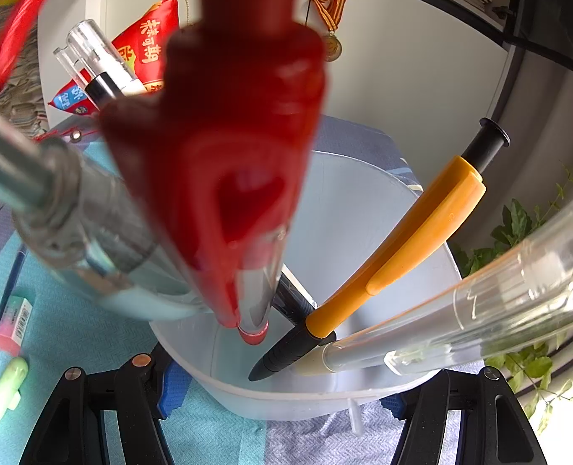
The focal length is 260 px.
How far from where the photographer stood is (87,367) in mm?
91

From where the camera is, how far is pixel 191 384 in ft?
0.334

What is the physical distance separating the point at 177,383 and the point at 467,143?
2.606 ft

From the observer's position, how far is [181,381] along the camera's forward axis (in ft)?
0.238

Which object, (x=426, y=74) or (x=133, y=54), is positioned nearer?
(x=133, y=54)

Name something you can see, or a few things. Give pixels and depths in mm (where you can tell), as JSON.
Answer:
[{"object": "clear cup", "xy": [327, 394]}, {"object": "orange pen", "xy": [403, 248], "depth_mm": 55}, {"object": "red-capped pen", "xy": [240, 164]}]

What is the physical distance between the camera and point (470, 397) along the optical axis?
0.055 m

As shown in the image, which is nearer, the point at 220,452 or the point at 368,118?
the point at 220,452

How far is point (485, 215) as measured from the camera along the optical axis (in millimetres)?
578

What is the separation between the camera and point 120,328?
0.371ft

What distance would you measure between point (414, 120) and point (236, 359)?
0.655 metres

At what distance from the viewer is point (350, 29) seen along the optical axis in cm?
41.8

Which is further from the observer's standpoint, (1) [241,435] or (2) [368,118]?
(2) [368,118]

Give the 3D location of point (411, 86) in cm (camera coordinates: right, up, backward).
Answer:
(29.6, 35.0, -49.1)

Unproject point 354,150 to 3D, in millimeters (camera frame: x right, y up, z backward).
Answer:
(84, 102, -302)

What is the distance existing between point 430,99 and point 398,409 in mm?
668

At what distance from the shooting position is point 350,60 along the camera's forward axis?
47.1 cm

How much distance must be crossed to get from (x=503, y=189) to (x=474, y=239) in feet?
0.589
